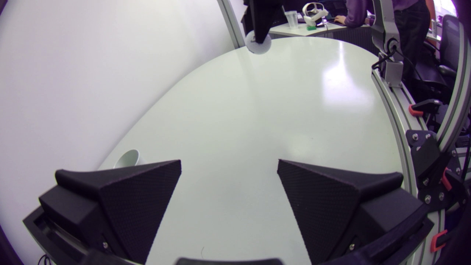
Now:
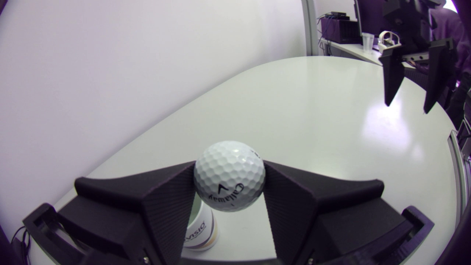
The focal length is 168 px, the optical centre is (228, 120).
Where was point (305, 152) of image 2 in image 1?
[214, 122]
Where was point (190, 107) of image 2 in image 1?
[142, 116]
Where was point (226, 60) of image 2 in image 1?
[163, 72]
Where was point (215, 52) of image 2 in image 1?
[153, 69]
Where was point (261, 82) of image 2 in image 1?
[192, 82]
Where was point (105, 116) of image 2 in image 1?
[83, 139]
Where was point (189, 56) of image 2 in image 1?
[133, 78]
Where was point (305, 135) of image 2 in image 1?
[216, 111]
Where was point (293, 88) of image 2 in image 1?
[214, 79]
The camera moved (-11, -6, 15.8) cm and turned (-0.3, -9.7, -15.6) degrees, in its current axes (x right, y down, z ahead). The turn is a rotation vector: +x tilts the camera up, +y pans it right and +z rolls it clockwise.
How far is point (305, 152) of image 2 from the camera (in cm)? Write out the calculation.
Same point in image 1: (214, 122)
Lens distortion: too large to triangulate
Depth by eye ≈ 29.6 cm
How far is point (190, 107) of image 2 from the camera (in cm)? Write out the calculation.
Same point in image 1: (142, 116)
Lens distortion: too large to triangulate
Depth by eye ≈ 55.9 cm
